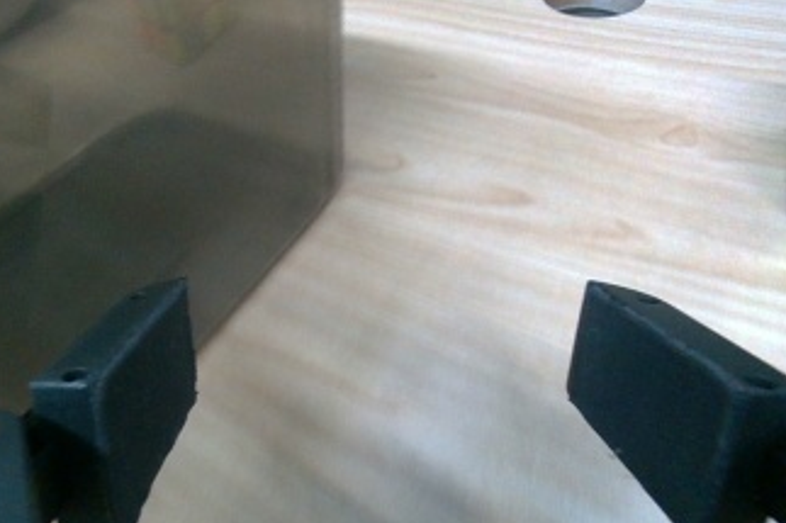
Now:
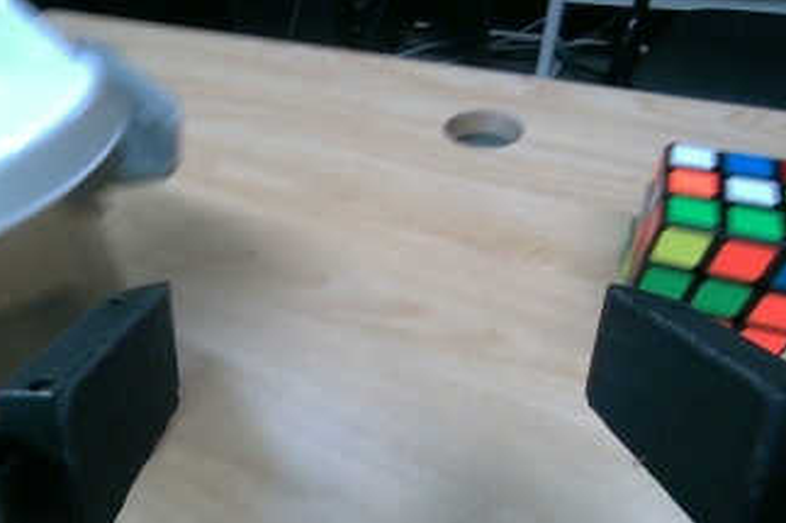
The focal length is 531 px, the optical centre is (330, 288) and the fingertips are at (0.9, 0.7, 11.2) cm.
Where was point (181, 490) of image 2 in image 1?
[239, 399]
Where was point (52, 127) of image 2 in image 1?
out of view
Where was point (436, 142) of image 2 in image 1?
[535, 11]
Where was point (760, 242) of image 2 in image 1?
out of view
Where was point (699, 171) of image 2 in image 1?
out of view
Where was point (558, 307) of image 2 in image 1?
[708, 196]
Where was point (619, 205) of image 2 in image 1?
[782, 77]
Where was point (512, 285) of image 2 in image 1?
[644, 170]
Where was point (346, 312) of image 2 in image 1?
[432, 200]
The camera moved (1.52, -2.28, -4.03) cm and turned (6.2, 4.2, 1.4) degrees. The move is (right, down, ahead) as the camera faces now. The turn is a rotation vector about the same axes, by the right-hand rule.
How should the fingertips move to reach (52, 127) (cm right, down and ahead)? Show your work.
In image 1: out of view, so can't triangulate
Depth by eye ≈ 12.4 cm
Right of the camera = (x - centre x) × depth / focal length = (52 - 330) × 12.4 / 531 = -6.5 cm
Down from the camera = (y - centre y) × depth / focal length = (127 - 288) × 12.4 / 531 = -3.8 cm
Offset = (right, down, depth) - fingertips = (-6.5, -3.8, 12.4) - (0.9, 0.7, 11.2) = (-7.4, -4.5, 1.2) cm
Between the fingers? no
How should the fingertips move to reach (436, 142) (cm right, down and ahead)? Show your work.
In image 1: (535, 11)
Lens distortion: small
Corrected for the turn = (535, 11) rotated by (-6.2, -4.2, -1.4) degrees = (477, 82)
Shift in y = 82 - 142 = -60 px
Pixels from centre = 82 - 288 = -206 px
Depth = (focal length × move down - pixels from centre × move ahead) / shift = (531 × (-2.28) - (-206) × (-4.03)) / (-60) = (-1210.68 - 830.18) / (-60) = -2040.86 / (-60) = 34.0 cm
Right of the camera = (x - centre x) × depth / focal length = (436 - 330) × 34.0 / 531 = 6.8 cm
Down from the camera = (y - centre y) × depth / focal length = (142 - 288) × 34.0 / 531 = -9.3 cm
Offset = (right, down, depth) - fingertips = (6.8, -9.3, 34.0) - (0.9, 0.7, 11.2) = (5.9, -10.0, 22.8) cm
Between the fingers? no
